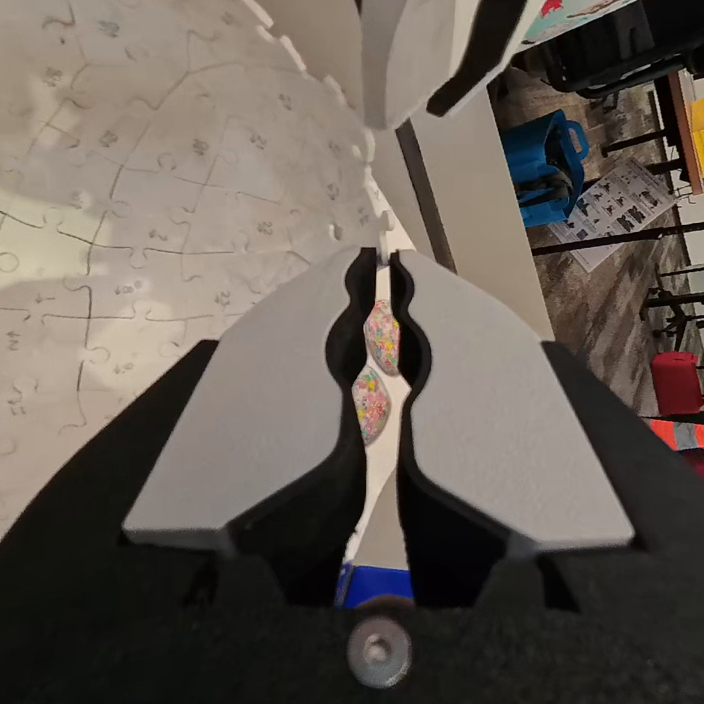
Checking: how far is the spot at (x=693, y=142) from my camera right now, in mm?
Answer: 1640 millimeters
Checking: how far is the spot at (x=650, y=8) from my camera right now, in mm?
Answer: 1252 millimeters
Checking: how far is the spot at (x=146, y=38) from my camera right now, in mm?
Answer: 124 millimeters
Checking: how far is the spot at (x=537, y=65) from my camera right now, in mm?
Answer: 1966 millimeters
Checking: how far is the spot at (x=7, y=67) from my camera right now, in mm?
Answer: 121 millimeters
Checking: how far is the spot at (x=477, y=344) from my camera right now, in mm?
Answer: 92 millimeters
